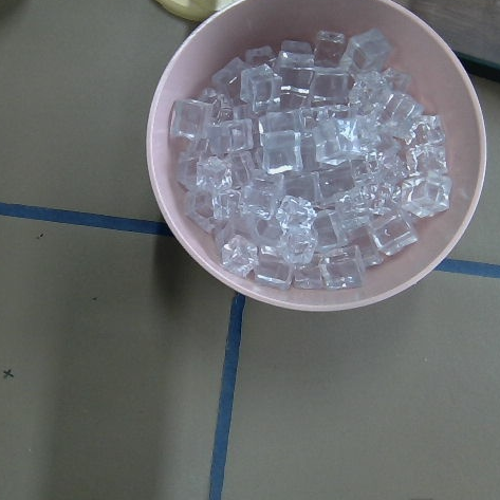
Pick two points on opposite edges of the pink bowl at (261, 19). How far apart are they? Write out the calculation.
Actual size ~ 20.5 cm
Edges: (147, 151), (485, 151)
Apparent size = 485 - 147 = 338 px
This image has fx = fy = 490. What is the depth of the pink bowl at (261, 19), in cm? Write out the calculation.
Distance = focal length * actual size / apparent size = 490 * 20.5 / 338 = 29.7 cm
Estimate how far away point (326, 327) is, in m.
0.372
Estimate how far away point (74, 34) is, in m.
0.398
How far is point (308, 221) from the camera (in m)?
0.317
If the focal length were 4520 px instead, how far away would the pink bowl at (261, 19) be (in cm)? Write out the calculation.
Distance = focal length * actual size / apparent size = 4520 * 20.5 / 338 = 274.1 cm
